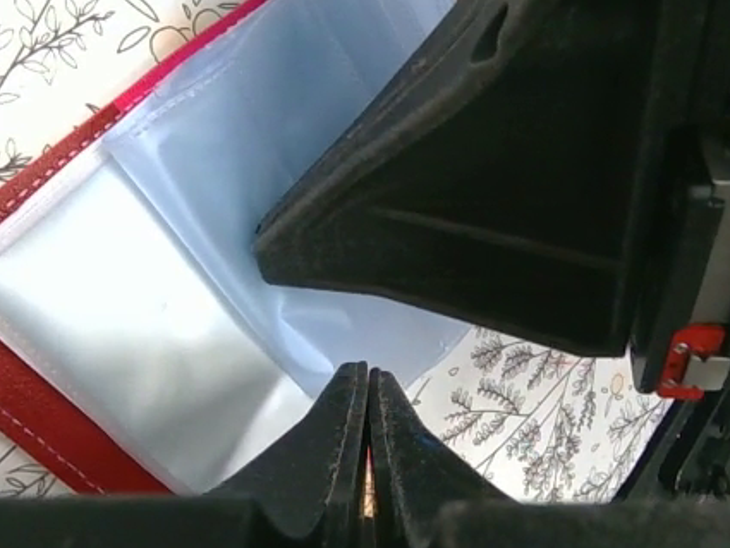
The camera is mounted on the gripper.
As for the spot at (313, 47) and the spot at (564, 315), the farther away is the spot at (313, 47).
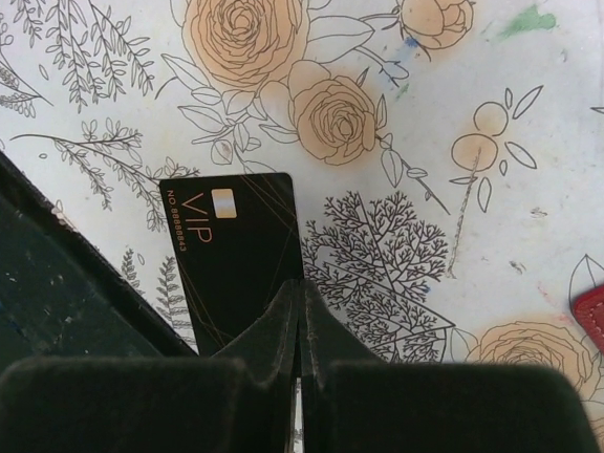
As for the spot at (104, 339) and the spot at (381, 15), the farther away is the spot at (104, 339).
